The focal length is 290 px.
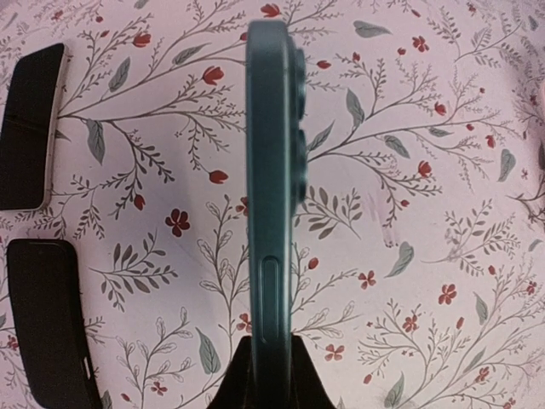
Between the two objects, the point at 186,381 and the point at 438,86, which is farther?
the point at 438,86

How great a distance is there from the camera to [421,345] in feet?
0.574

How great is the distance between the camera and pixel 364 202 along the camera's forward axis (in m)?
0.184

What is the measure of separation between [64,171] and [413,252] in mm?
263

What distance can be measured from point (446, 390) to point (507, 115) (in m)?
0.242

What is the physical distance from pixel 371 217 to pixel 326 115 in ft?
0.246

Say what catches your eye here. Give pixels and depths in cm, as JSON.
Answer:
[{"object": "phone", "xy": [271, 170], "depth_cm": 4.6}]

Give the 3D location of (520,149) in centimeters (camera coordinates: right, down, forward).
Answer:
(22.4, -4.6, 19.0)

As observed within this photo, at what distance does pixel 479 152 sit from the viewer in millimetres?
189

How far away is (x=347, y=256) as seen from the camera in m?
0.181

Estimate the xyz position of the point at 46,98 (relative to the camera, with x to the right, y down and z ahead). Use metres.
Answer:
(-0.183, -0.084, 0.179)

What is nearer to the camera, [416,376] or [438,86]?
[416,376]

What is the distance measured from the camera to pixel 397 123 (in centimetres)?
19.0

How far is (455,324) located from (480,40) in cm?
25.7

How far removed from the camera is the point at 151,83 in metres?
0.190

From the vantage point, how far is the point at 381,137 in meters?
0.188

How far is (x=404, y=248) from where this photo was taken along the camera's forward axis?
0.181 m
